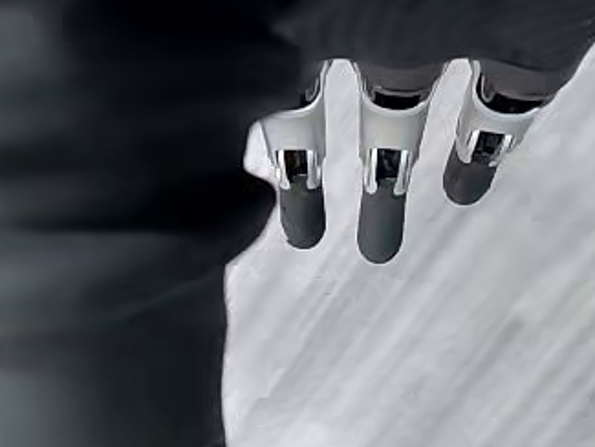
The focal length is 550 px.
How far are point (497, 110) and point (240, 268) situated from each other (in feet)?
2.43

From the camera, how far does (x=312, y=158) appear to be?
135mm

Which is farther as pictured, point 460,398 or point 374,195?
point 460,398

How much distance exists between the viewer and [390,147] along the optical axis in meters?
0.14

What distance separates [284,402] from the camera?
2.440ft

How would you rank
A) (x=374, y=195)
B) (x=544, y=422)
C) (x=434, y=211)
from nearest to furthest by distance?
(x=374, y=195)
(x=544, y=422)
(x=434, y=211)

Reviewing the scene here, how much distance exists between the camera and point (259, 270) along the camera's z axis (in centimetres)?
81.5

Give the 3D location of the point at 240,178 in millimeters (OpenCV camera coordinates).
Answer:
(-6, -5, 65)

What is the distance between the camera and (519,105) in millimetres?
123

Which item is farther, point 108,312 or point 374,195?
point 374,195

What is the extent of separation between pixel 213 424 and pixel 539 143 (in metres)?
0.61

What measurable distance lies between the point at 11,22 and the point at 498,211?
615 mm

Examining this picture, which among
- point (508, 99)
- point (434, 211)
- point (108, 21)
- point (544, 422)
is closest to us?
point (108, 21)

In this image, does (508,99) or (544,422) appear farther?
(544,422)

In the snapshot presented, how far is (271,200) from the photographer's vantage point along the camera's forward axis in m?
0.07

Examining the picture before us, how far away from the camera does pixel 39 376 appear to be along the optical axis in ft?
0.18

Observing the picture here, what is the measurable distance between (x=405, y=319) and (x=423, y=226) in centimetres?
11.5

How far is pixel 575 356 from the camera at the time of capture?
54.1cm

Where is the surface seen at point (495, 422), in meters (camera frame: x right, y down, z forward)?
(0.216, 0.217, 0.576)

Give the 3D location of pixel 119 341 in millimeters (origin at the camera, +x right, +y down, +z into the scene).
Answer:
(-18, 12, 57)

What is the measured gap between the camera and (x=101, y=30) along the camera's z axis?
4.7cm

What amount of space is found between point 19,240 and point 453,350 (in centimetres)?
61.5

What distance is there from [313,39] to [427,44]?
2.0 cm
